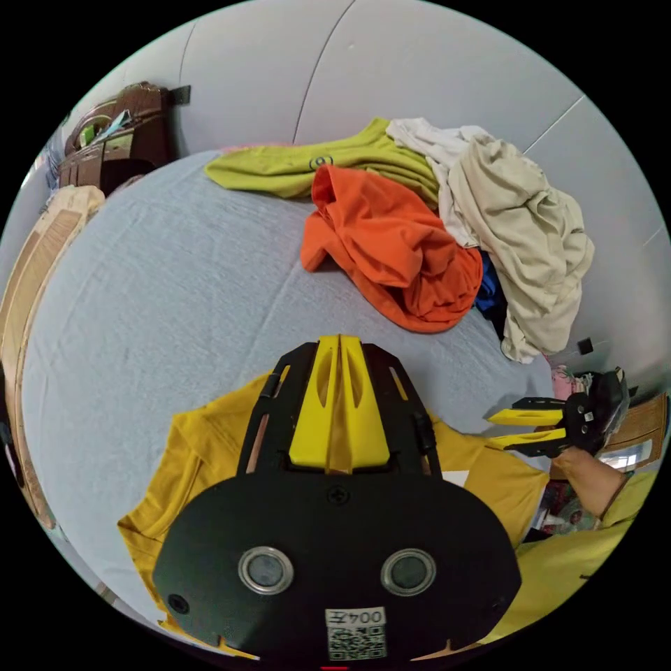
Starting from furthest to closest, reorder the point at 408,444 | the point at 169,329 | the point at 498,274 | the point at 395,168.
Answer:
the point at 498,274, the point at 395,168, the point at 169,329, the point at 408,444

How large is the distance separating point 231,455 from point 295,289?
217mm

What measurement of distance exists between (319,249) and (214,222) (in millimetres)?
191

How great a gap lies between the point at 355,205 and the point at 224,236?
0.651 ft

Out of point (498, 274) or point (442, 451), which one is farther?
point (498, 274)

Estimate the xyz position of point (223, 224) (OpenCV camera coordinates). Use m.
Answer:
(-0.185, -0.187, 0.248)

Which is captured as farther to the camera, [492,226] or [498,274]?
[498,274]

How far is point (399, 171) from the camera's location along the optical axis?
24.5cm

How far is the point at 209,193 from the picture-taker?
25.4 cm

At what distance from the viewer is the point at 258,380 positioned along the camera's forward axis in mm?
201

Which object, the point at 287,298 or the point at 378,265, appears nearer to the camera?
the point at 378,265

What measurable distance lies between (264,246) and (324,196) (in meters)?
0.126

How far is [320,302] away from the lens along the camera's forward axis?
26.4 cm

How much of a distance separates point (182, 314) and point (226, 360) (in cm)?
8.6

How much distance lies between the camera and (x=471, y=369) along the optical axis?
0.328 m

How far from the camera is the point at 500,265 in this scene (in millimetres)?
258

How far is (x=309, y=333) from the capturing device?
247mm

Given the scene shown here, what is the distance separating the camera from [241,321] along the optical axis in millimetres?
223

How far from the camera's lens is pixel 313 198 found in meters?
0.263

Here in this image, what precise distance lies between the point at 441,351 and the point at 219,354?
0.333 m

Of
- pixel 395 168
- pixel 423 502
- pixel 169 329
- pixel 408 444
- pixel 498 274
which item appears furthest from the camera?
pixel 498 274

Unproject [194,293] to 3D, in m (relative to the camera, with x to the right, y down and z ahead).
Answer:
(-0.188, -0.063, 0.211)

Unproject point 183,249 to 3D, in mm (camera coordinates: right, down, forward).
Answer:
(-232, -138, 218)
